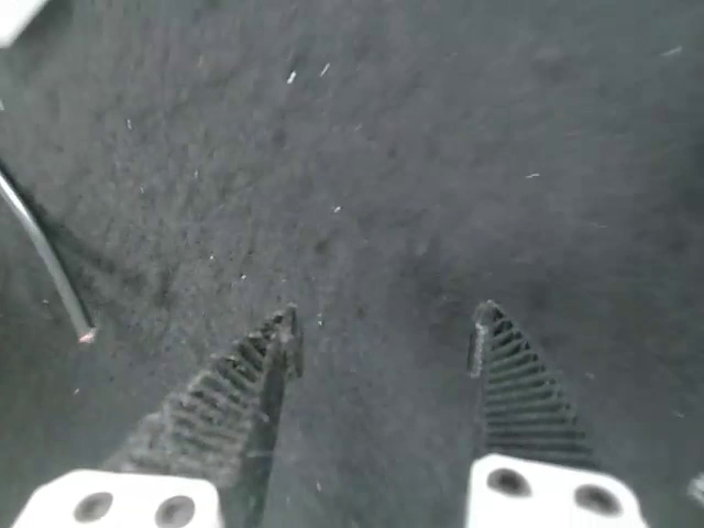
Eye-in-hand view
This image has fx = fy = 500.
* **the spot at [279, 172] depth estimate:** 16.5 centimeters
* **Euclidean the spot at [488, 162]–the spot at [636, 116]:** 4.8 centimeters
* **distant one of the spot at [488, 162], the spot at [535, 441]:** The spot at [488, 162]
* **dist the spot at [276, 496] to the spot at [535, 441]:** 11.8 centimeters
